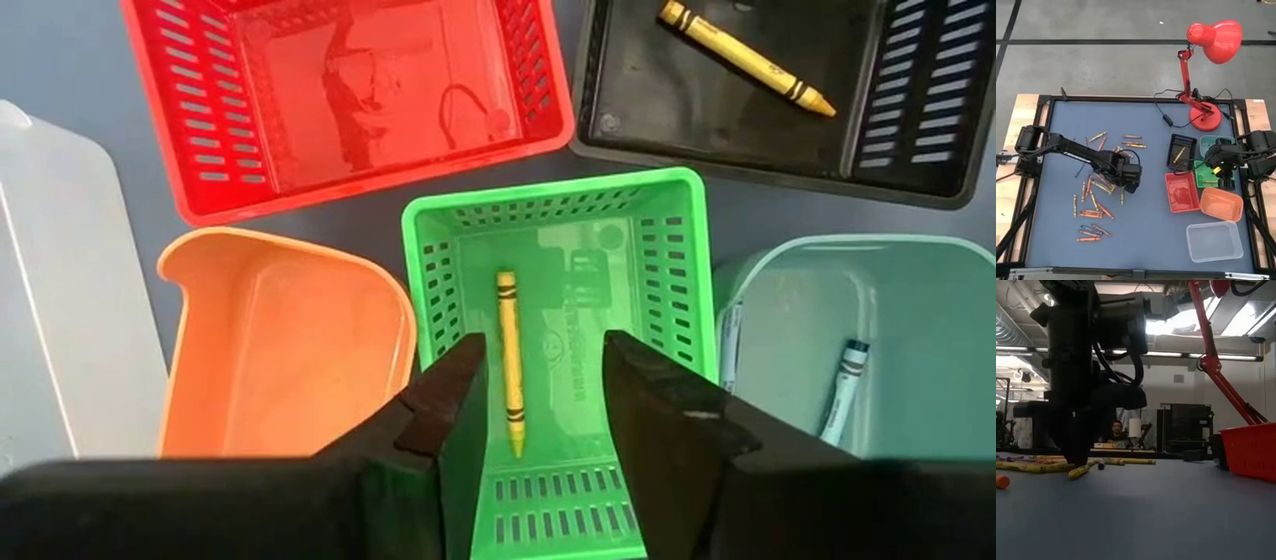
(1) Measured only along the gripper's pointing direction, how far away from the fingertips is the green tray at 653,217?
Solution: Approximately 4.7 inches.
(2) Is the green tray at 653,217 left or right of the gripper, and by how much?
Solution: It comes to 2.3 inches to the right.
